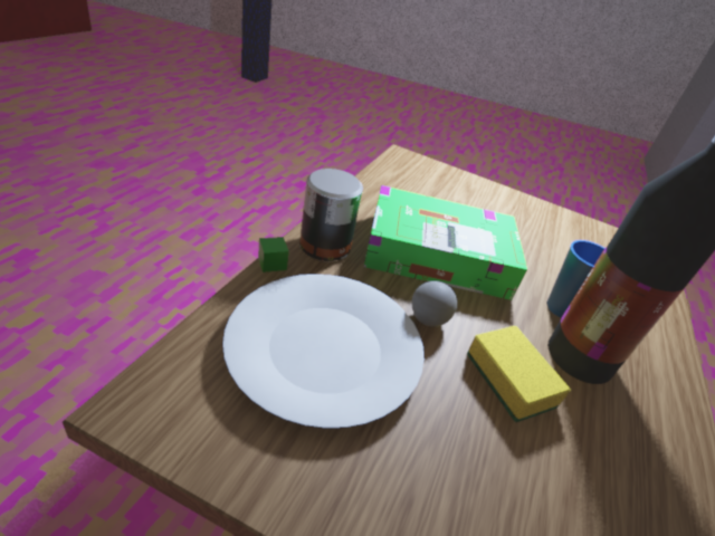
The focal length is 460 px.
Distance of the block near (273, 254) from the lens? 596 mm
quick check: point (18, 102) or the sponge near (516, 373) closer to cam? the sponge near (516, 373)
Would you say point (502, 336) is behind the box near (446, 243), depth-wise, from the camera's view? nope
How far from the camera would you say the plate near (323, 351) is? 519 mm
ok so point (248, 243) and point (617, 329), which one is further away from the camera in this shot point (248, 243)
